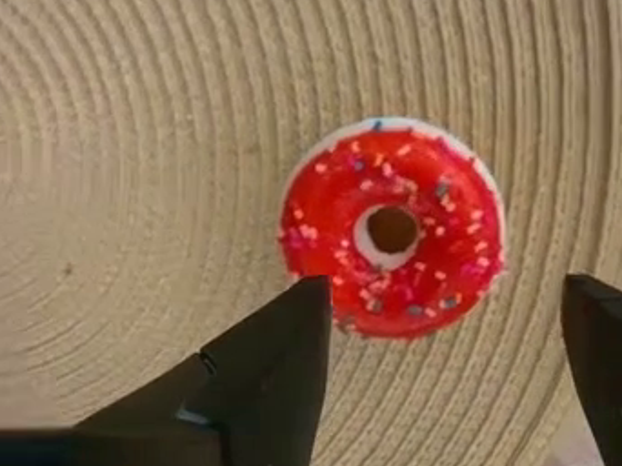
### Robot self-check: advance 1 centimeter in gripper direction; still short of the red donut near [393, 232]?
Yes

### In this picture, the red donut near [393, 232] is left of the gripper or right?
Left

